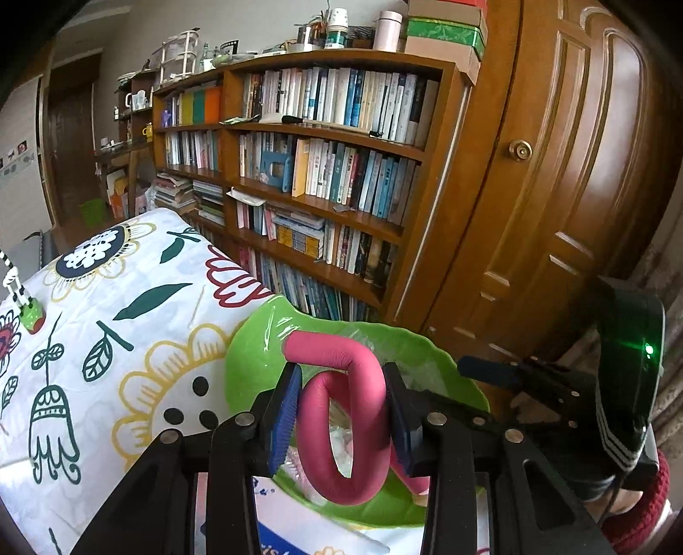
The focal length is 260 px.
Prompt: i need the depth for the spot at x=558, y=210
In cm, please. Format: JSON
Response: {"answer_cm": 58.3}

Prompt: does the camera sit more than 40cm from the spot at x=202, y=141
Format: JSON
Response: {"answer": true}

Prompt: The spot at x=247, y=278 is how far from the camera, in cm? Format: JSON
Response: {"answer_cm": 31.5}

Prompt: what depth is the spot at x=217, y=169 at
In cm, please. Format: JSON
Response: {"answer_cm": 103.8}

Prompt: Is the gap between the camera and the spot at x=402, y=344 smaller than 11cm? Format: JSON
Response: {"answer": false}

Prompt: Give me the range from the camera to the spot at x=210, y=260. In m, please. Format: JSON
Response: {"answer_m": 0.329}

